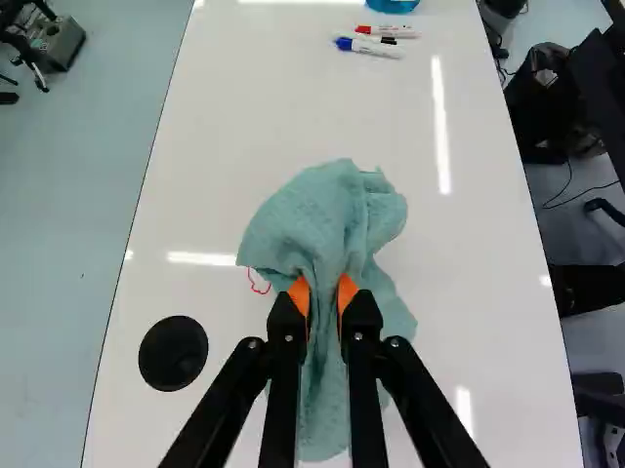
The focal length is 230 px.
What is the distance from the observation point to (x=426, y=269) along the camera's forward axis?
32.6 cm

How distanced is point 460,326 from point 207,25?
2.340ft

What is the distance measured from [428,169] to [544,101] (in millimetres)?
1130

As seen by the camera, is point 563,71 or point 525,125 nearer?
point 563,71

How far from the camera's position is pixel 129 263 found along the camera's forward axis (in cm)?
33.3

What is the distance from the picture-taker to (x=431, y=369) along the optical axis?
0.953ft

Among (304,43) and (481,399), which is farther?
(304,43)

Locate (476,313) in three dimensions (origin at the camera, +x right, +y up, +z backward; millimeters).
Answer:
(206, -93, -308)

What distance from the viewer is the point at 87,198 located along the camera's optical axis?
46.65 inches

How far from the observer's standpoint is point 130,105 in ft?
4.41

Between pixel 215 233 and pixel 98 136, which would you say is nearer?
pixel 215 233

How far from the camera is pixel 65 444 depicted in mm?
876

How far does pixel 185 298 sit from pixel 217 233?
0.328 ft

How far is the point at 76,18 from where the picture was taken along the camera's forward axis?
160.3 cm

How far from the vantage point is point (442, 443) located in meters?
0.08

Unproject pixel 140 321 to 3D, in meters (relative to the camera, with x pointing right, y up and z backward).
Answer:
(-0.244, -0.105, -0.312)

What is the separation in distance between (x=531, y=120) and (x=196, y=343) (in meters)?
1.57

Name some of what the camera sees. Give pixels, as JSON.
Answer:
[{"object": "towel", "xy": [316, 219]}]
